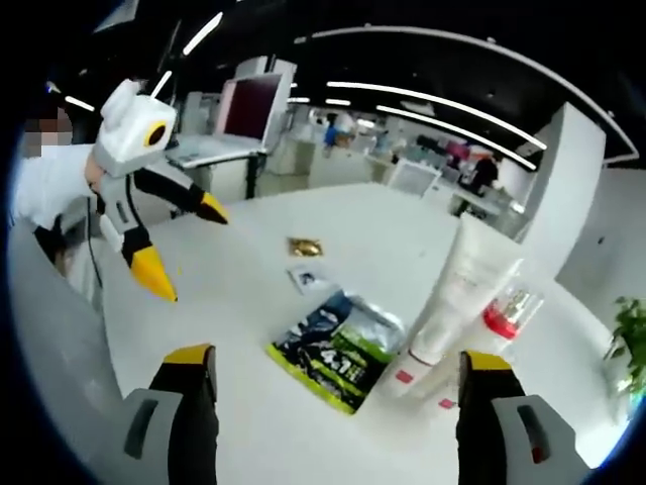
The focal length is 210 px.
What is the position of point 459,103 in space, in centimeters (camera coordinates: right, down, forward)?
(219.5, -267.6, 267.1)

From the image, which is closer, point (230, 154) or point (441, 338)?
point (441, 338)

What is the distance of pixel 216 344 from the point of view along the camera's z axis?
19.7 centimetres

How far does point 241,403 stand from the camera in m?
0.15

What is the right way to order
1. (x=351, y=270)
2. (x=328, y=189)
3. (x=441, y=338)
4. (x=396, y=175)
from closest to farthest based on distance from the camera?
(x=441, y=338), (x=351, y=270), (x=328, y=189), (x=396, y=175)

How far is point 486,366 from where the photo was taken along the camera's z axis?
2.84 inches

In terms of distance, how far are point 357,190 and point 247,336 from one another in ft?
2.47

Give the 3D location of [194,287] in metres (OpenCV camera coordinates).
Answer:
(-0.203, 0.049, 0.253)

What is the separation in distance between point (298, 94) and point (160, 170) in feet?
16.12

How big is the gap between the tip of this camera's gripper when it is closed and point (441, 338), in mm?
66

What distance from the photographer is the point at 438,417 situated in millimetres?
166

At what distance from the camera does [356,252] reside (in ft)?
1.41

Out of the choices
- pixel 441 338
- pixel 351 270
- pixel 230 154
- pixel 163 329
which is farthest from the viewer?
pixel 230 154

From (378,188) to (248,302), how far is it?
0.86 m

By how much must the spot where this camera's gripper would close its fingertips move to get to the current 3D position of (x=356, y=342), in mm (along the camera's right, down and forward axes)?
(13, 53, 117)

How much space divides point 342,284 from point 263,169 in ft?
11.94

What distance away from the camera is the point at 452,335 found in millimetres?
132

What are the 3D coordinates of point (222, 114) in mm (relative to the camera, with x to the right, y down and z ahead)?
(-420, -508, 583)

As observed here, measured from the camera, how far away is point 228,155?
1.508 feet

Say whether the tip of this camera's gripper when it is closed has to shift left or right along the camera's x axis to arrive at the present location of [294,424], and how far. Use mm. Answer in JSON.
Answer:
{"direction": "left", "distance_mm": 50}

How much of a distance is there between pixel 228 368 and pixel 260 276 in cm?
15.7

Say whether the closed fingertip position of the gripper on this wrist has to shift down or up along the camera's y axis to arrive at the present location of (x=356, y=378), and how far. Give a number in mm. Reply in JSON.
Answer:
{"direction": "down", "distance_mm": 79}

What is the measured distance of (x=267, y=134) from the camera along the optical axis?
0.52 m

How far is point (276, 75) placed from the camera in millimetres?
432

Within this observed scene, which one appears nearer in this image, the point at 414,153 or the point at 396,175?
the point at 396,175

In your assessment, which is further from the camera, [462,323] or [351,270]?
[351,270]

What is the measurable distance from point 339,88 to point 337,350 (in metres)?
4.76
